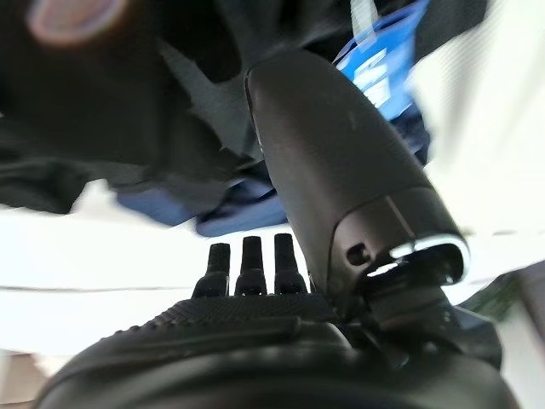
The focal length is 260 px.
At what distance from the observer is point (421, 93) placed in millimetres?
333

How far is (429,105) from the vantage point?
353 mm

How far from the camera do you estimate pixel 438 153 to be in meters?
0.46

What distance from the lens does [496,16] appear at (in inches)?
10.57
